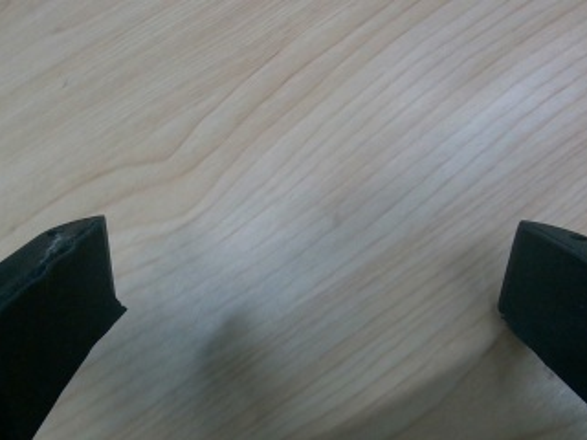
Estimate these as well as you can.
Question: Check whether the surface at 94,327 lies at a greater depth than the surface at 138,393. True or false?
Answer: false

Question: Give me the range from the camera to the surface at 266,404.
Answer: 10.4 centimeters

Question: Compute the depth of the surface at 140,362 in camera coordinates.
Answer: 11.5 centimeters

